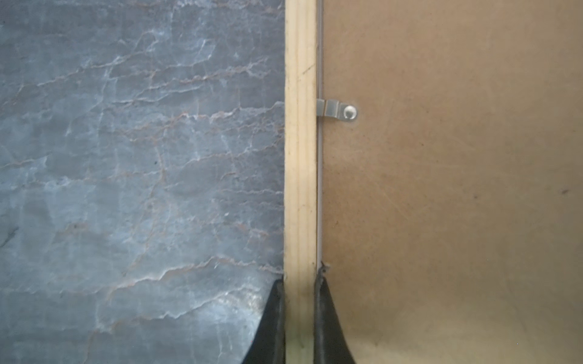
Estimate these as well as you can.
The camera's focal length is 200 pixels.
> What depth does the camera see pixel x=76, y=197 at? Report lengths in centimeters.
Depth: 12.0 cm.
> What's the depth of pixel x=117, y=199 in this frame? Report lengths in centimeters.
11.8 cm.
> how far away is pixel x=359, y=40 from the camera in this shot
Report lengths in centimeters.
9.7 cm, roughly.
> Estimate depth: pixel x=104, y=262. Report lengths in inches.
Depth: 4.7 in.
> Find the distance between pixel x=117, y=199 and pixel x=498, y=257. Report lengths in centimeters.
It's about 19.6 cm.
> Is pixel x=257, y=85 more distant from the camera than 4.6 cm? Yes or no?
yes
